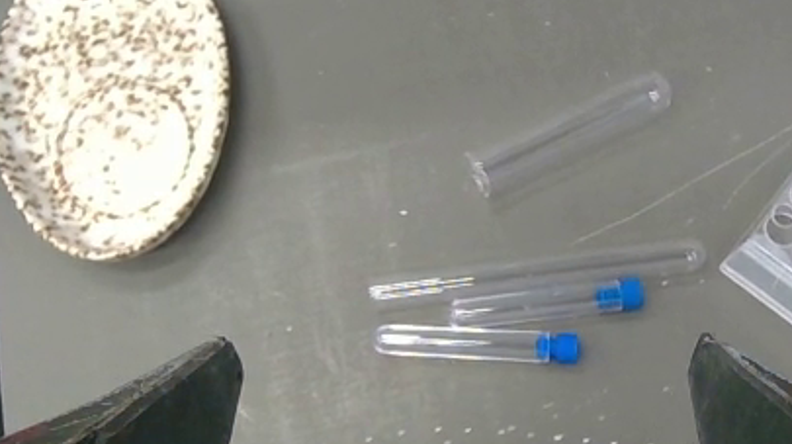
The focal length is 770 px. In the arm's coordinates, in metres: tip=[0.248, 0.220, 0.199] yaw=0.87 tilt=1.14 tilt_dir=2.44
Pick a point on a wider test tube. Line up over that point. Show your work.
Wider test tube: pixel (628, 106)
Spot straight below the gripper: (466, 424)
Offset right in the picture ≈ 0.076 m
Offset up in the picture ≈ 0.147 m
Picture right, in the arm's axes = (cos(yaw), sin(yaw)) = (cos(0.87), sin(0.87)) = (0.645, 0.764)
Picture up, in the arm's axes = (-sin(yaw), cos(yaw)) = (-0.764, 0.645)
Move = offset right × picture right + offset up × picture up = 0.076 × (0.645, 0.764) + 0.147 × (-0.764, 0.645) = (-0.063, 0.153) m
New position = tip + move = (0.248, 0.220) + (-0.063, 0.153) = (0.185, 0.373) m
Distance to move = √((-0.063)² + 0.153²) = 0.165 m
Lined up before the move (within 0.02 m)? 0.165 ≥ 0.02, so no
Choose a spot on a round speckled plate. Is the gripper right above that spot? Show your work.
Round speckled plate: pixel (106, 92)
Spot straight below the gripper: (466, 424)
Offset right in the picture ≈ -0.173 m
Offset up in the picture ≈ 0.154 m
Picture right, in the arm's axes = (cos(yaw), sin(yaw)) = (cos(0.87), sin(0.87)) = (0.645, 0.764)
Picture up, in the arm's axes = (-sin(yaw), cos(yaw)) = (-0.764, 0.645)
Move = offset right × picture right + offset up × picture up = -0.173 × (0.645, 0.764) + 0.154 × (-0.764, 0.645) = (-0.229, -0.033) m
New position = tip + move = (0.248, 0.220) + (-0.229, -0.033) = (0.019, 0.187) m
Distance to move = √((-0.229)² + (-0.033)²) = 0.231 m
Lined up (within 0.02 m)? 0.231 ≥ 0.02, so no
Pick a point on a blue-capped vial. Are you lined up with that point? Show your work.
Blue-capped vial: pixel (585, 298)
Spot straight below the gripper: (466, 424)
Offset right in the picture ≈ 0.053 m
Offset up in the picture ≈ 0.055 m
Picture right, in the arm's axes = (cos(yaw), sin(yaw)) = (cos(0.87), sin(0.87)) = (0.645, 0.764)
Picture up, in the arm's axes = (-sin(yaw), cos(yaw)) = (-0.764, 0.645)
Move = offset right × picture right + offset up × picture up = 0.053 × (0.645, 0.764) + 0.055 × (-0.764, 0.645) = (-0.008, 0.076) m
New position = tip + move = (0.248, 0.220) + (-0.008, 0.076) = (0.240, 0.296) m
Distance to move = √((-0.008)² + 0.076²) = 0.076 m
Lined up (within 0.02 m)? 0.076 ≥ 0.02, so no
